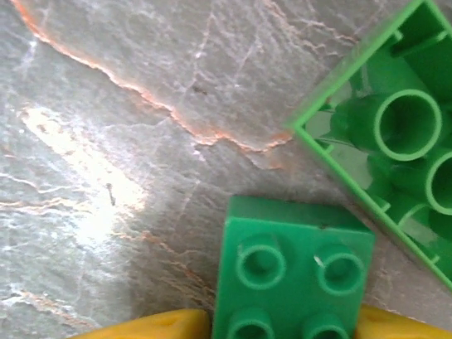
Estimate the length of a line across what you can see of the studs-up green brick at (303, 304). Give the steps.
Real span ~ 3.2 cm
Edges: (218, 295), (358, 311)
Span in pixels = sqrt((358 - 218)**2 + (311 - 295)**2) = 141 px
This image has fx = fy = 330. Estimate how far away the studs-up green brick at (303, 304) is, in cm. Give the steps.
Depth = focal length * real span / span in pixels = 330 * 3.2 / 141 = 7.5 cm
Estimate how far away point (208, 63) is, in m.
0.075
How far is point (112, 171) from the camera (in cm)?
7.9
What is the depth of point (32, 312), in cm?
8.5
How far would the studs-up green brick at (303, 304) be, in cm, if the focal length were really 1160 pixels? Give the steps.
Depth = focal length * real span / span in pixels = 1160 * 3.2 / 141 = 26.3 cm
